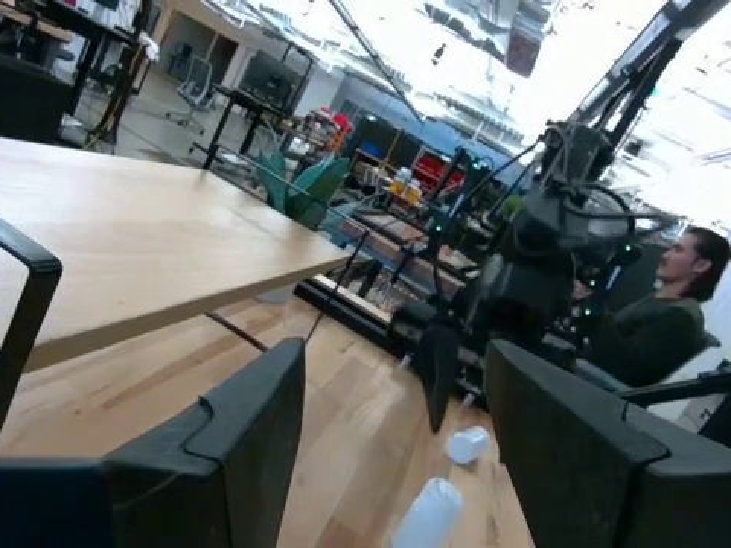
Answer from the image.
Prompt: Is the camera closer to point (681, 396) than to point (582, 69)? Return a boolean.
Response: true

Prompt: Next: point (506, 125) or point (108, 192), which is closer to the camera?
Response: point (108, 192)

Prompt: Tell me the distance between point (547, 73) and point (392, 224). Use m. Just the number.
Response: 2.76

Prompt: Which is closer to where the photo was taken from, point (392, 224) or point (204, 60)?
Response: point (392, 224)

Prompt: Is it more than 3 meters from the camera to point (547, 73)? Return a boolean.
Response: true

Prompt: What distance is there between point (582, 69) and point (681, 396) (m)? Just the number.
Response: 4.00

